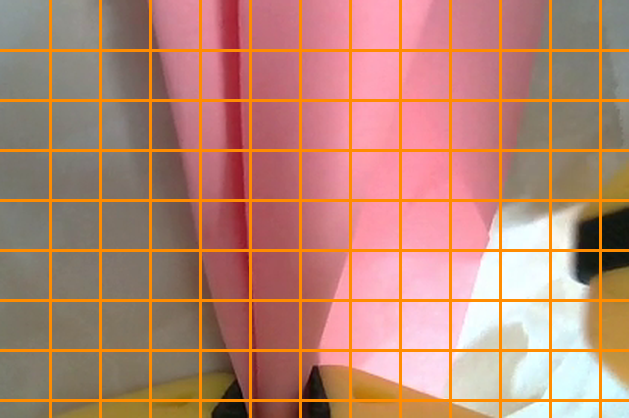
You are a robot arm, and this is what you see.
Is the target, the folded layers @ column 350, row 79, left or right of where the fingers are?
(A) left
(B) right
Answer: B
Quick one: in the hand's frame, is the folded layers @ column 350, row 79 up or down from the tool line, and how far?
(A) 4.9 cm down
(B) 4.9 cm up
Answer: B
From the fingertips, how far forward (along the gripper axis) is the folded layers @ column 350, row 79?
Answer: 0.7 cm.
